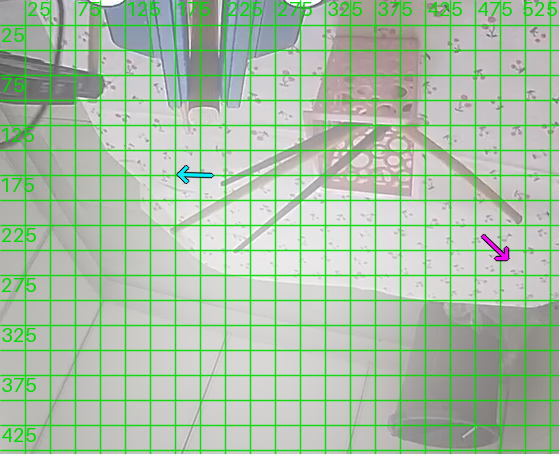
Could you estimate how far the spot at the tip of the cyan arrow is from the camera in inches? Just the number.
22

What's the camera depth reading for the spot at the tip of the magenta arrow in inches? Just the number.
21

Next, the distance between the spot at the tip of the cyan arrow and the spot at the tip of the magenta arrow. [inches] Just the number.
15

